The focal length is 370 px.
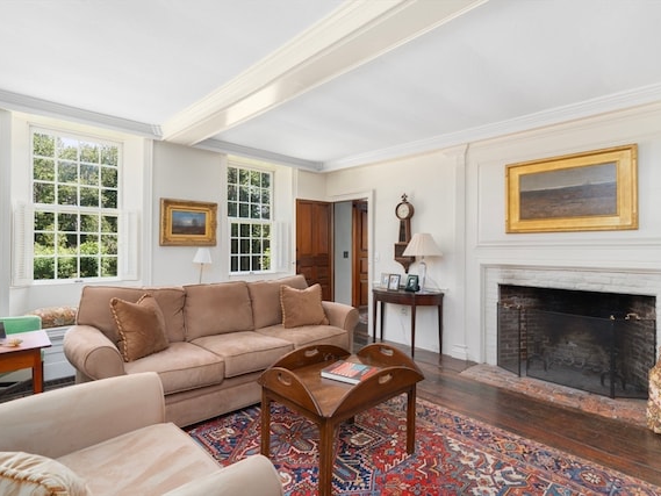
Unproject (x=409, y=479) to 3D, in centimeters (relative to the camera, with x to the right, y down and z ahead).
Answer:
(42, 122, 195)

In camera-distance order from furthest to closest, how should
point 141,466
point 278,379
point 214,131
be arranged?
point 214,131
point 278,379
point 141,466

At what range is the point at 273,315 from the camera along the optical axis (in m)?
3.52

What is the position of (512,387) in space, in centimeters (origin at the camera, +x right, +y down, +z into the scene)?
(162, 124, 332)

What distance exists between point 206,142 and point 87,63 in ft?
6.01

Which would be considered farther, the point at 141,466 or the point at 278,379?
the point at 278,379

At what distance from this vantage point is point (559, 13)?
203cm

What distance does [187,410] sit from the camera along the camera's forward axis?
238 centimetres

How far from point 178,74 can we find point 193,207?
193cm

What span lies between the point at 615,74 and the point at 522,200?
1308 millimetres

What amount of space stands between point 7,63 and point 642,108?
4.95 m

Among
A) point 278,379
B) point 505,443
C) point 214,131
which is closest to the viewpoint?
point 278,379

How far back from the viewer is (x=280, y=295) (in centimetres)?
355

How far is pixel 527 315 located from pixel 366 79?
111 inches

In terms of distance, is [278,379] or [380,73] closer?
[278,379]

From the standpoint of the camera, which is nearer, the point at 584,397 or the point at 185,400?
the point at 185,400

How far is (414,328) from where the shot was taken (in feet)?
13.9

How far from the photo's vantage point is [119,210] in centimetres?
417

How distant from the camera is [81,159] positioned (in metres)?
3.97

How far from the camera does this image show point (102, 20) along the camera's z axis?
83.0 inches

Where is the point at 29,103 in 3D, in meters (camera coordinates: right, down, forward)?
(-2.69, -1.29, 3.23)

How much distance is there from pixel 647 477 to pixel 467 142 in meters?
3.12

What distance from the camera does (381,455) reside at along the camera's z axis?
2.16m
